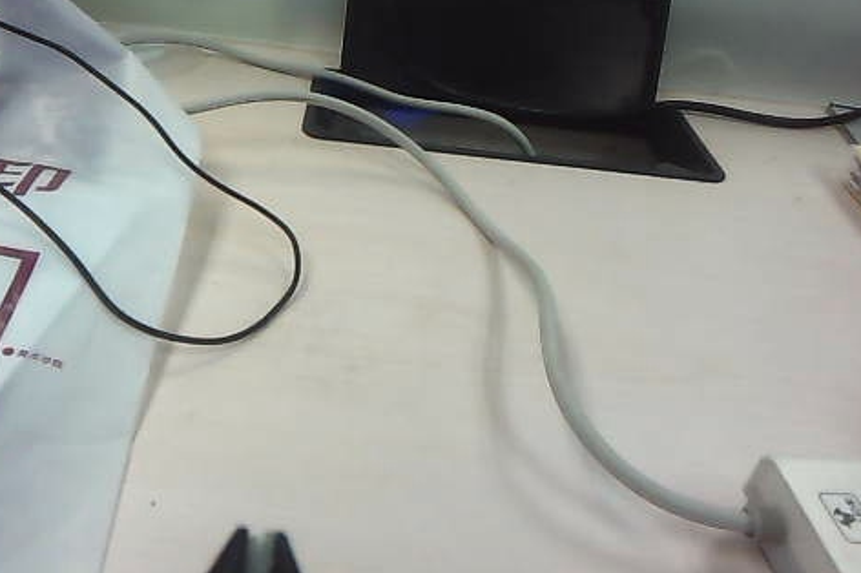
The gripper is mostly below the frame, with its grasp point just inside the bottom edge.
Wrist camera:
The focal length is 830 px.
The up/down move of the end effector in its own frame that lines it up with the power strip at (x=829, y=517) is 4.7 inches down.
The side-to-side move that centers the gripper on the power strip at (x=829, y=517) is 6.0 inches right.
